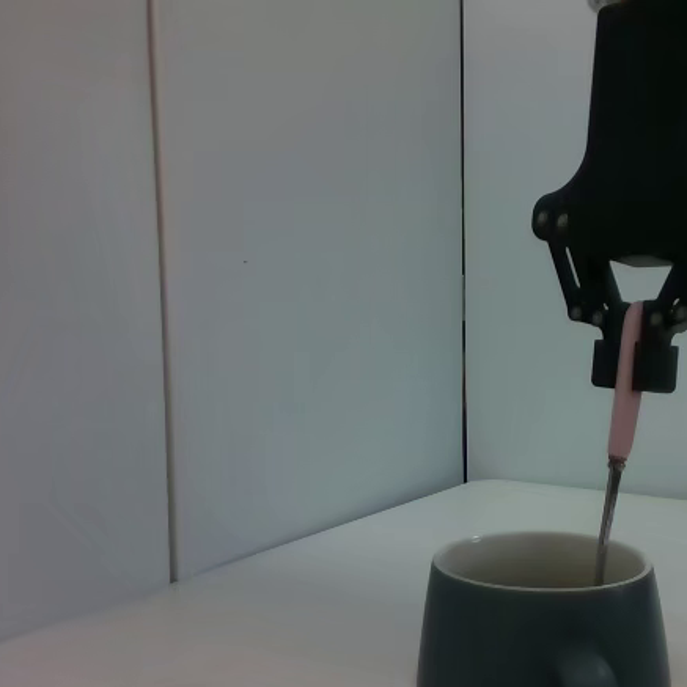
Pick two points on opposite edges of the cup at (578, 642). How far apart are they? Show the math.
Physical span ≈ 8.2 cm
Edge pixels: (420, 642), (665, 642)
Span in the image = 665 - 420 = 245 px
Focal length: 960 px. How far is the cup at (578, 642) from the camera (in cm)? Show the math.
Distance = focal length * physical span / span in the image = 960 * 8.2 / 245 = 32.1 cm
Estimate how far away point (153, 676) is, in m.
0.484
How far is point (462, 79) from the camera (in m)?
0.936
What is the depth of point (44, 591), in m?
0.560
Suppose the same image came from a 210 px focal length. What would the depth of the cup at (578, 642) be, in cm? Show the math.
Distance = focal length * physical span / span in the image = 210 * 8.2 / 245 = 7.0 cm
